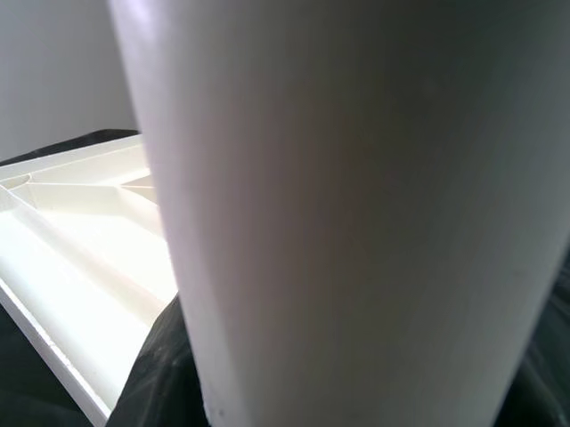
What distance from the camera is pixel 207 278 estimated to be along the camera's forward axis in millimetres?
60

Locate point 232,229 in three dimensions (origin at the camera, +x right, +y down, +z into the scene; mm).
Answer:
(-8, 3, 55)

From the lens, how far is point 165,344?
0.210ft

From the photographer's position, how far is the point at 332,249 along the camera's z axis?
0.167 feet

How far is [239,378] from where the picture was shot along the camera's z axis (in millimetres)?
62

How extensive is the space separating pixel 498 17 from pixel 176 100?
44mm

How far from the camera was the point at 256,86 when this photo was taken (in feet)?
0.154

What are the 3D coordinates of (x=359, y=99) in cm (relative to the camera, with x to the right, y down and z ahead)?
(0.9, -1.3, 4.4)

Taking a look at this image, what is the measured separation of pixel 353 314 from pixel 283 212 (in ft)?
0.062

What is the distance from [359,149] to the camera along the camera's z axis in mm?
46

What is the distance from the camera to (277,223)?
0.052 meters

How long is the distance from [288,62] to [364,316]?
3.7 centimetres

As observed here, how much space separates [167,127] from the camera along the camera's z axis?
0.192 ft

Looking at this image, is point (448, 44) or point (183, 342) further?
point (183, 342)

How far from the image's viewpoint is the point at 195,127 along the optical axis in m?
0.054

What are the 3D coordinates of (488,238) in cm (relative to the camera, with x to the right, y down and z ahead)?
(3.0, 0.5, 5.2)
